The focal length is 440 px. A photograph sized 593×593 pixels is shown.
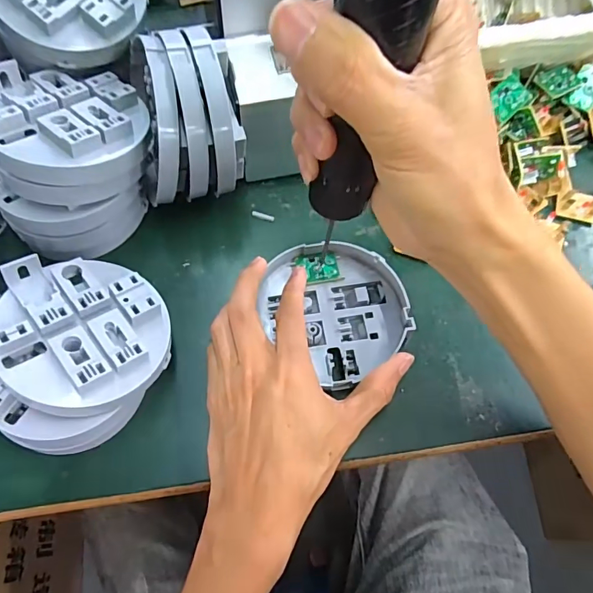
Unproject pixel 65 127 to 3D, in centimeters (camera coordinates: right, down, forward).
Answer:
(-14.5, -10.2, 27.5)

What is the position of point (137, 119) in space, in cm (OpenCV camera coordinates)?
(-10.9, -11.6, 30.4)

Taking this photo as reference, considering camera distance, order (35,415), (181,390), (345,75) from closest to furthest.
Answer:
(345,75)
(35,415)
(181,390)

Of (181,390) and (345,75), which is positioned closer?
(345,75)

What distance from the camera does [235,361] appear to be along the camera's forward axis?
26.3cm

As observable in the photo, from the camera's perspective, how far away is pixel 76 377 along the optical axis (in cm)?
23.0

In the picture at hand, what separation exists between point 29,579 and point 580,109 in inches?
35.98

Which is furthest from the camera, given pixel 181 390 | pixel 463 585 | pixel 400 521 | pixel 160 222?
pixel 400 521

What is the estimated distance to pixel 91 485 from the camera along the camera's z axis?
0.26m

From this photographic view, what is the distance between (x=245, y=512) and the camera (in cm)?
22.7

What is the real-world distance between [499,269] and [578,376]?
0.07 meters

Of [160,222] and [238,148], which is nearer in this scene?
[238,148]

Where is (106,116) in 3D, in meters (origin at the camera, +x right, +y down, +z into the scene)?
(-0.124, -0.113, 0.288)

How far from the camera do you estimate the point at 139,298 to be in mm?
271

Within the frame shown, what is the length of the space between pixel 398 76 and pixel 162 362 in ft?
0.64

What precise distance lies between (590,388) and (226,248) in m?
0.25

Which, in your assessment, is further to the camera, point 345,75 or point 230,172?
point 230,172

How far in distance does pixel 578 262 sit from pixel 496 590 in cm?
31.2

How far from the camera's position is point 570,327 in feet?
0.69

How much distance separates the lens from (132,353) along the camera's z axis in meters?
0.25

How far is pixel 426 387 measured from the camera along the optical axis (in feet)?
1.00

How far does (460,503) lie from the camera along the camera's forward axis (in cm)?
45.0

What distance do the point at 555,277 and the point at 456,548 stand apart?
13.54 inches
